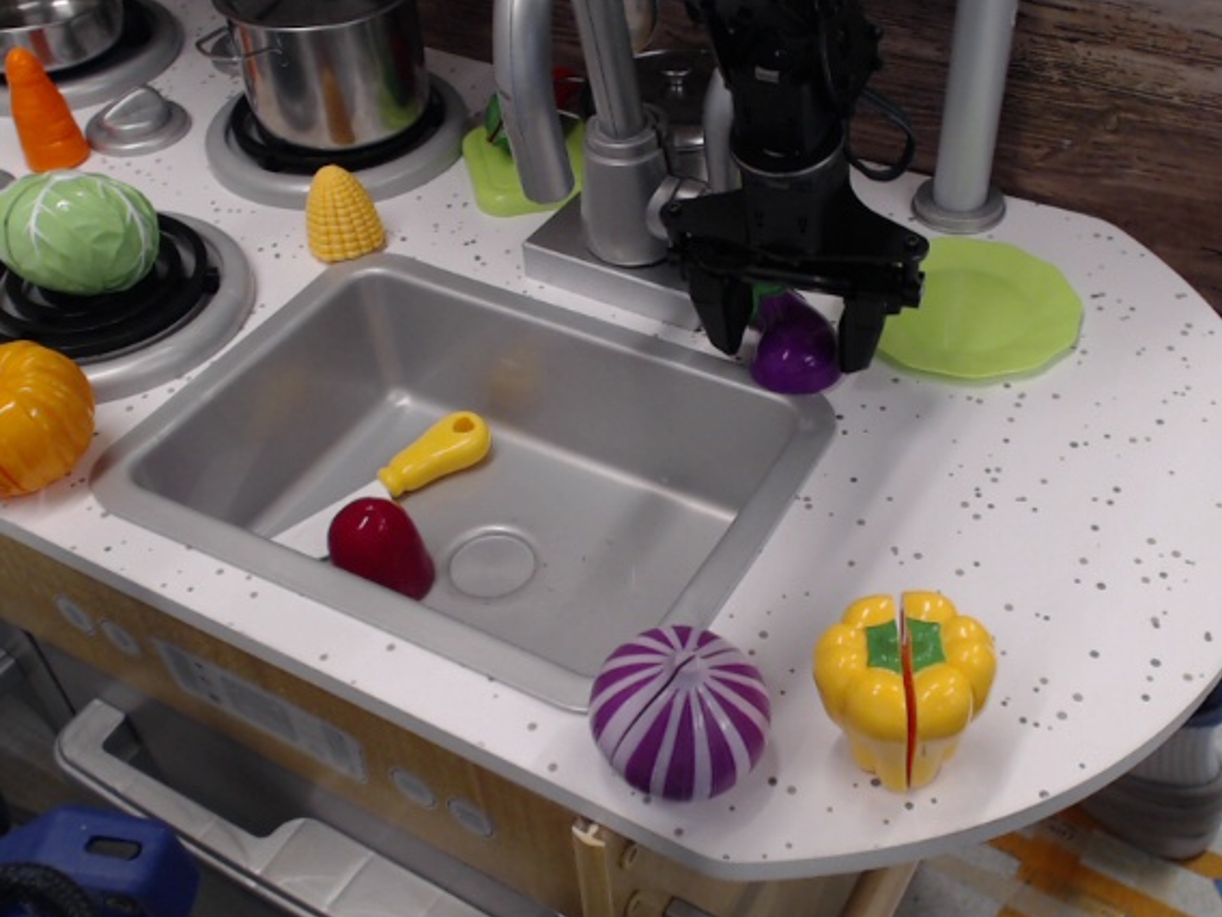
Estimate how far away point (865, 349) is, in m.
0.513
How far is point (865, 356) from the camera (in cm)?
51.7
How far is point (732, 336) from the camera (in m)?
0.540
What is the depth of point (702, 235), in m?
0.507
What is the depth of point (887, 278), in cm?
48.9
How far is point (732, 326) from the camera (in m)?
0.536
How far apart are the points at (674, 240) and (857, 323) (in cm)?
7.9
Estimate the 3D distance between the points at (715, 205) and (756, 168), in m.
0.057
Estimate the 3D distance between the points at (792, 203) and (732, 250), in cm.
5.2
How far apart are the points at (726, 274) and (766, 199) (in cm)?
5.0
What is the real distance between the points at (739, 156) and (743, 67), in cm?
3.4
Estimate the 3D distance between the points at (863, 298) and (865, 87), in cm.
7.9
